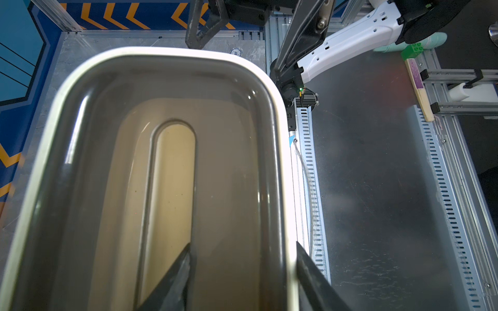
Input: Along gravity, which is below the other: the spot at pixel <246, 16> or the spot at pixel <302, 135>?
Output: The spot at pixel <302, 135>.
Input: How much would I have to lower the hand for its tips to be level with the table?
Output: 0.387 meters.
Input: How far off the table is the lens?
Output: 0.493 meters.
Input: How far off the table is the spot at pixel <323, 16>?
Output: 0.366 meters.
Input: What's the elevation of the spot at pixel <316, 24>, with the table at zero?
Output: 0.363 meters.
